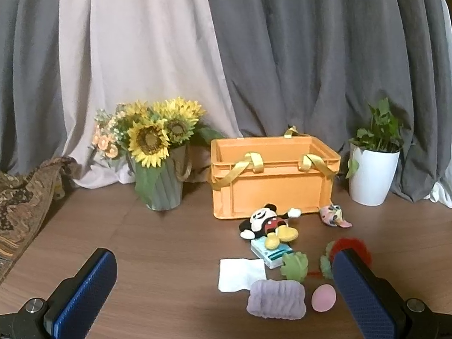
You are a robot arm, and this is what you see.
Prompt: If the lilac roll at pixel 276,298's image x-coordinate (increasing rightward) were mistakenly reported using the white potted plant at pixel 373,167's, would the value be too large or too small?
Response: too large

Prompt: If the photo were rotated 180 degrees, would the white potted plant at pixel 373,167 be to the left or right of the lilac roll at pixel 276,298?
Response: left

